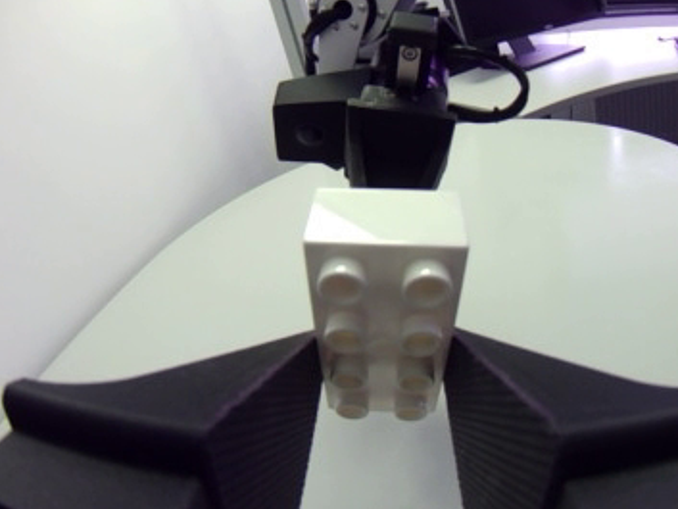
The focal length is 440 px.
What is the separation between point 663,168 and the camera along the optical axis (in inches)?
19.09

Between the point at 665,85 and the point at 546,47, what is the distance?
80.2 centimetres

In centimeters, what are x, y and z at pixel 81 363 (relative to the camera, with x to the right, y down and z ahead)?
(-37.3, 16.2, 53.8)

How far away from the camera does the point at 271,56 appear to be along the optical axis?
1109 mm

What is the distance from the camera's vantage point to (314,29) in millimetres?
260

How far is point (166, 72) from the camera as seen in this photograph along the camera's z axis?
79.6 centimetres

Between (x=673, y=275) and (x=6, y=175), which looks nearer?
(x=673, y=275)

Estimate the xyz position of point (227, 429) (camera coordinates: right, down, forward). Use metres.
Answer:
(-0.014, 0.022, 0.051)

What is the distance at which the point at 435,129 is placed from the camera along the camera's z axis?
0.582 feet

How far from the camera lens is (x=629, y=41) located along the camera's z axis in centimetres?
117.8

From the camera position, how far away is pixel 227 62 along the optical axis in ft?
3.148

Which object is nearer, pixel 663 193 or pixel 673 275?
pixel 673 275

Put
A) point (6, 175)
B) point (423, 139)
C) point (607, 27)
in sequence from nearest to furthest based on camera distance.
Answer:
1. point (423, 139)
2. point (6, 175)
3. point (607, 27)

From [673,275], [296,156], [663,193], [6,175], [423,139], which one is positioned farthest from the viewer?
[6,175]

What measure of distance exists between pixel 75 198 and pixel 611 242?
0.779 metres

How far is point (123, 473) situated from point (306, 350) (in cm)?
5.7

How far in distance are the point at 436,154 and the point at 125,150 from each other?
71.6cm

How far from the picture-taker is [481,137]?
77.0cm

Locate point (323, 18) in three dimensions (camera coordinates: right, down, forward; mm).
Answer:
(-13, -152, 254)

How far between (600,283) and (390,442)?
24.9cm

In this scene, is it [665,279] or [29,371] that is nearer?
[665,279]

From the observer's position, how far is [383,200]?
9.3cm
